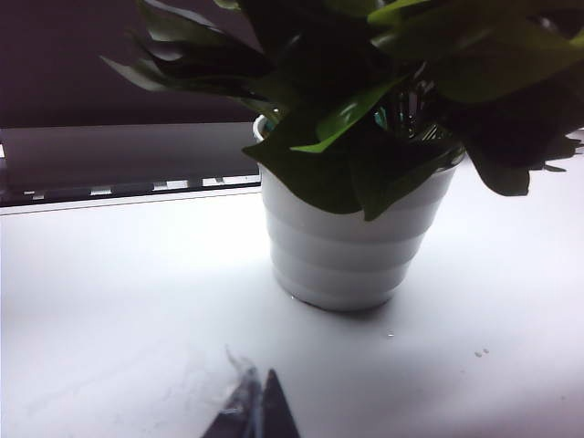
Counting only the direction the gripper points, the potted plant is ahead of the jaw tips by 0.104 meters.
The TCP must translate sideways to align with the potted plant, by 0.038 meters right.
